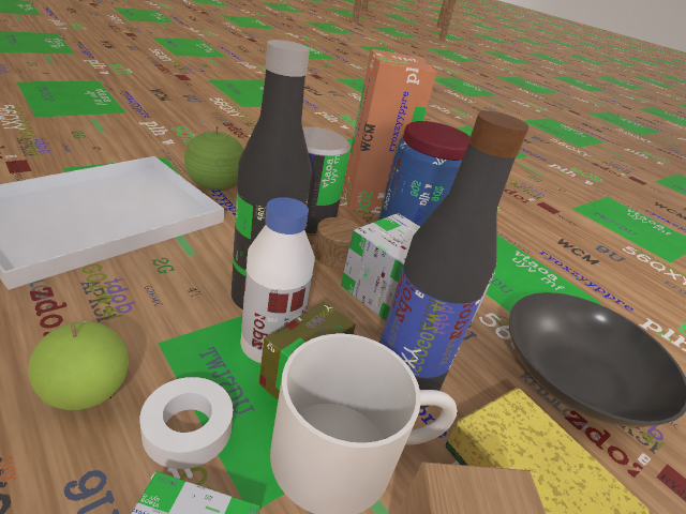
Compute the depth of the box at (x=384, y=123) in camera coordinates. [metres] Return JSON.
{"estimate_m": 0.567}
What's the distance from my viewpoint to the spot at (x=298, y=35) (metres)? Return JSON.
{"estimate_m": 1.533}
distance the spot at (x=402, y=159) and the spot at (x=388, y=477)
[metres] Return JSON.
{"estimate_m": 0.342}
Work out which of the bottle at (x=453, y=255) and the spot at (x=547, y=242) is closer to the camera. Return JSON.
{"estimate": "bottle at (x=453, y=255)"}
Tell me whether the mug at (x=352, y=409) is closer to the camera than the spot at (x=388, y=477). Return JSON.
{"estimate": false}
